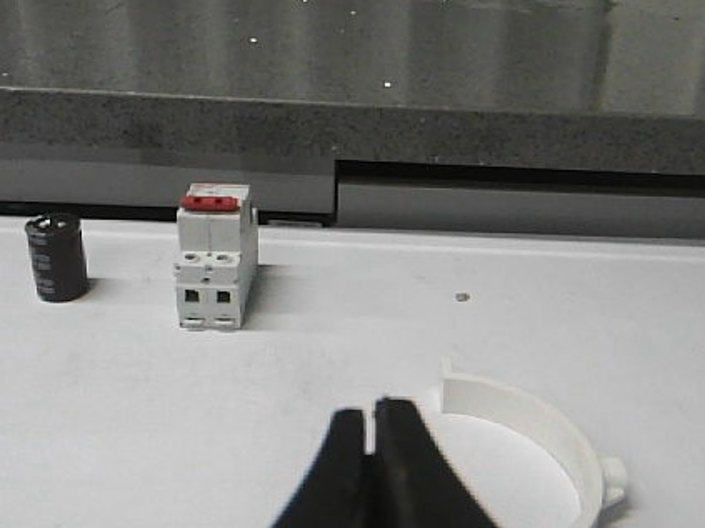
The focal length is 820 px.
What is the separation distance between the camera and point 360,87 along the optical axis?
57.0 cm

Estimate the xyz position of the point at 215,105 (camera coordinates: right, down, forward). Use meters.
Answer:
(-0.090, -0.104, 0.539)

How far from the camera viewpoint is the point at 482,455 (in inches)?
15.25

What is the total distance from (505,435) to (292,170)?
0.256 meters

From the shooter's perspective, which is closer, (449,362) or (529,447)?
(529,447)

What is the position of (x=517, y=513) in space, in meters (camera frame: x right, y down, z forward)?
(0.071, 0.107, 0.354)

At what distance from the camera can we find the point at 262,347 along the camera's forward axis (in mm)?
461

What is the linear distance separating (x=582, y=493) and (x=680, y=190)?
0.301m

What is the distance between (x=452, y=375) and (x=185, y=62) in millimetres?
338

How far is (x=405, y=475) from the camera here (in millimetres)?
92

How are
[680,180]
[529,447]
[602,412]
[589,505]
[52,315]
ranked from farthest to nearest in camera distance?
[680,180] → [52,315] → [602,412] → [529,447] → [589,505]

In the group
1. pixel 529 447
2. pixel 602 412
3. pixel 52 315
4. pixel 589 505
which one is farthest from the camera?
pixel 52 315

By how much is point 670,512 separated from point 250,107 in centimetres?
34.4

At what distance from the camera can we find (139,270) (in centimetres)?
53.3

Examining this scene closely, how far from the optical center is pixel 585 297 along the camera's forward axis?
1.700 feet

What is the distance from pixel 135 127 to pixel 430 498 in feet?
1.639

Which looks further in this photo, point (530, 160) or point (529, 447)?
point (530, 160)

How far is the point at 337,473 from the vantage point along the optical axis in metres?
0.093

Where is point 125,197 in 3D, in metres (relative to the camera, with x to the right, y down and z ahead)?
(-0.161, -0.047, 0.586)

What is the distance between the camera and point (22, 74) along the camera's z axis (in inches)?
22.37

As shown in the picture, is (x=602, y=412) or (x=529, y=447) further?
(x=602, y=412)

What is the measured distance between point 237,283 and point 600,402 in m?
0.205

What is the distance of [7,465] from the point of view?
14.77 inches
